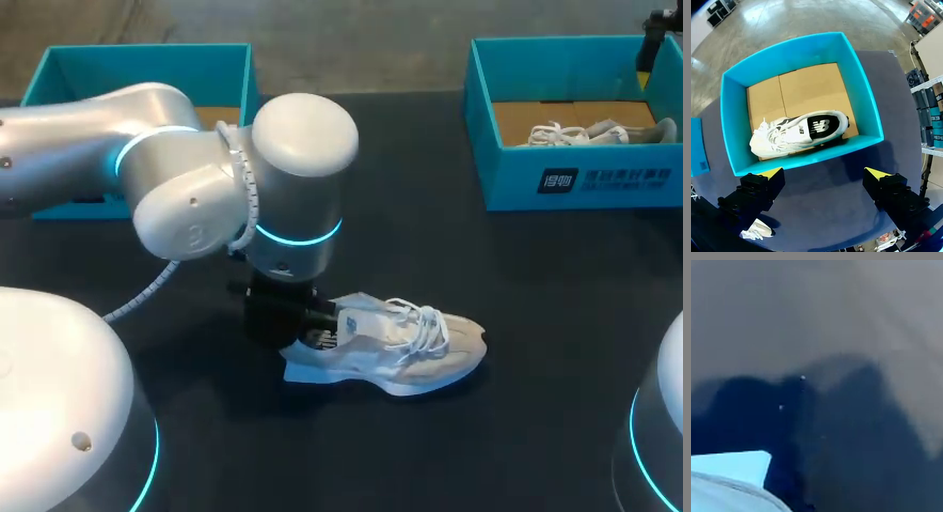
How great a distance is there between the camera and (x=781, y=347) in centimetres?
17.0

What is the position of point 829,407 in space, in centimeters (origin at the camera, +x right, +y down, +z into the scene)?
(0.8, 1.3, 16.8)

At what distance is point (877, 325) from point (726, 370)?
10.4cm

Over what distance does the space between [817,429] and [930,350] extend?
102mm

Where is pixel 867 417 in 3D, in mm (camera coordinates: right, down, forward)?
(32, 20, 171)

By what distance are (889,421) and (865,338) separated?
0.188 feet

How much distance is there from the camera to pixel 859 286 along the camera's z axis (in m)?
0.188

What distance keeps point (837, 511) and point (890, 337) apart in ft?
0.398

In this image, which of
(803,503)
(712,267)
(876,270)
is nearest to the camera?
(803,503)

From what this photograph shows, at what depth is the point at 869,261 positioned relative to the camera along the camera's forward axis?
19.4 cm

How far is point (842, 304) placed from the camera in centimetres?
18.3

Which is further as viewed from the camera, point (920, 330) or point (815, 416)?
point (920, 330)

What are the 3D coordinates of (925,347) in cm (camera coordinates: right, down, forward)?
(7.8, -3.0, 18.9)

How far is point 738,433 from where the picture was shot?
15.6 centimetres

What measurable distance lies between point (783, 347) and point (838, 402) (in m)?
0.048

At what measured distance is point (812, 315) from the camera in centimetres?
17.8

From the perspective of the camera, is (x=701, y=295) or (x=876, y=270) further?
(x=876, y=270)

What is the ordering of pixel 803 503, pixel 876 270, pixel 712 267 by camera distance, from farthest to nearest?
pixel 876 270
pixel 712 267
pixel 803 503

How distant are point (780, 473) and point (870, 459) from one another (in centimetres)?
5.8

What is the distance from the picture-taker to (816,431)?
0.164 metres

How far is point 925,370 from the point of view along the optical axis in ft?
0.608

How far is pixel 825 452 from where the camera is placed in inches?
6.40
